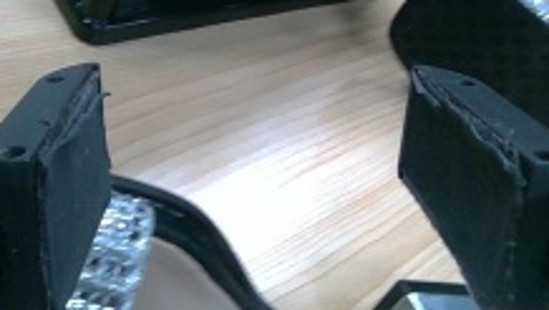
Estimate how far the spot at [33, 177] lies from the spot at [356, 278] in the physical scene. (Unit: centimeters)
22.8 centimeters
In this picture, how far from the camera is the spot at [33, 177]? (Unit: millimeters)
70 millimeters
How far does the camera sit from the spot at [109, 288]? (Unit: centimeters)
12.6 centimeters
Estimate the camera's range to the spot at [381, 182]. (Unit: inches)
12.8 inches
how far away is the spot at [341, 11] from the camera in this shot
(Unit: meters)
0.404 meters
